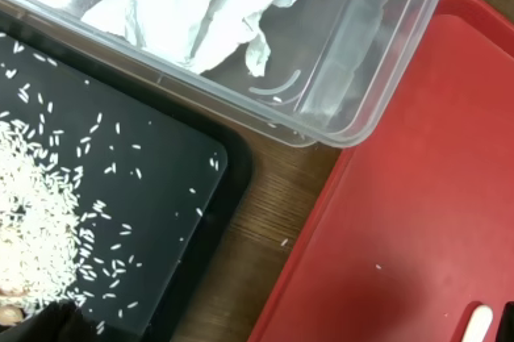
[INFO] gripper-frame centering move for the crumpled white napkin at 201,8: left: 53 millimetres; up: 49 millimetres
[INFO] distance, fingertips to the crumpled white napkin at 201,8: 207 millimetres
